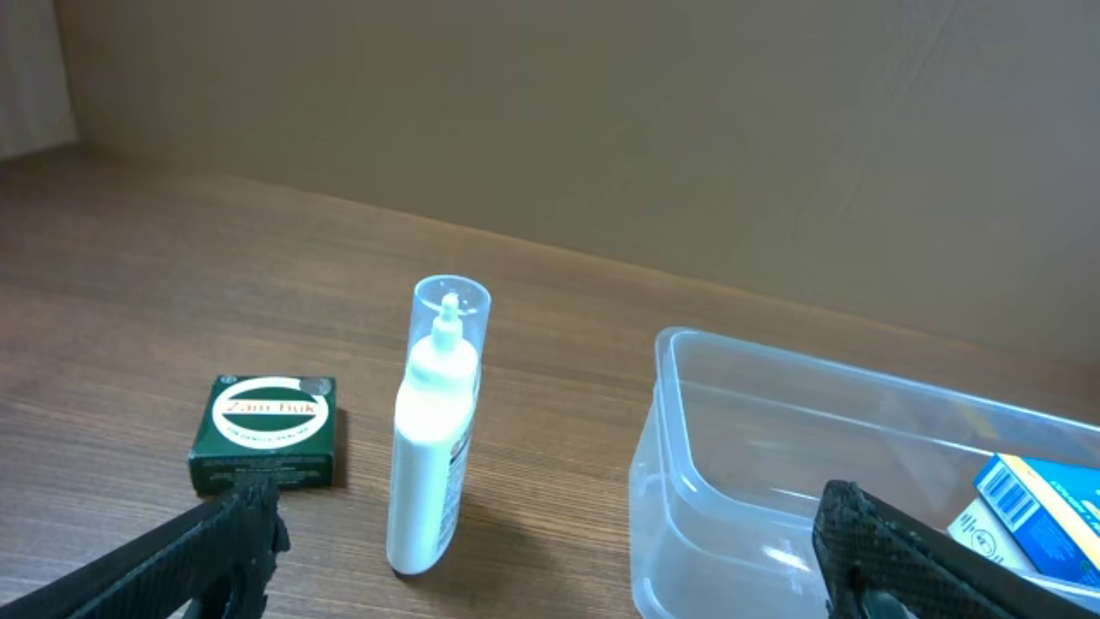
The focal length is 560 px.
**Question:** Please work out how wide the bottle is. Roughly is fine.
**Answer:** 0.03 m.

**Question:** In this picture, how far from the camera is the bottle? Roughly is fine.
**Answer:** 0.21 m.

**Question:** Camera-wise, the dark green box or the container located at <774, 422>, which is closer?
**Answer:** The dark green box.

